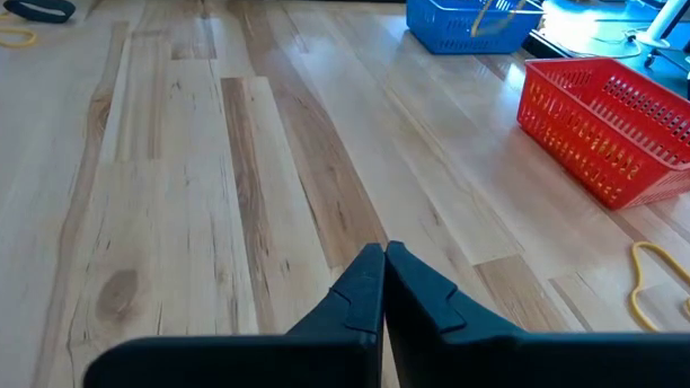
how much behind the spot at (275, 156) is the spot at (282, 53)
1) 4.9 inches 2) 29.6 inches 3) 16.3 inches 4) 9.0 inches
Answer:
1
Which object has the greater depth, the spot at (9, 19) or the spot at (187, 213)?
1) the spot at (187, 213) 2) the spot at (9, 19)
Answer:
2
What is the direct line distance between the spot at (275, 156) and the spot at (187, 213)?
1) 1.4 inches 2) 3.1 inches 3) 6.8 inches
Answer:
2
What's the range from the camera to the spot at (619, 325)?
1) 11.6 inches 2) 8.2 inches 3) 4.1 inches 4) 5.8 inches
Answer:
2
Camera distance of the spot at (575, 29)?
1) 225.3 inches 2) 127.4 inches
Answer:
2
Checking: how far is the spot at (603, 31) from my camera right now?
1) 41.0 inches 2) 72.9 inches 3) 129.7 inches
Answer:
3
